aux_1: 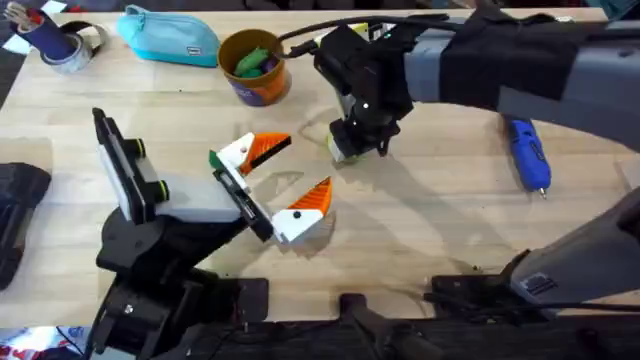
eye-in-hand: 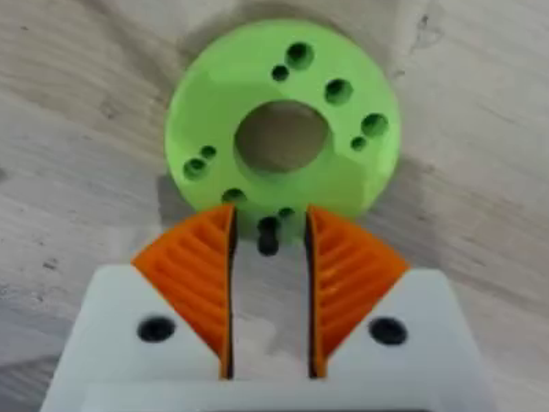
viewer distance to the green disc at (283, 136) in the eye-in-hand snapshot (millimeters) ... 207
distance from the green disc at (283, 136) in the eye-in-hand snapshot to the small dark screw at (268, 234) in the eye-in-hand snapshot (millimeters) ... 41
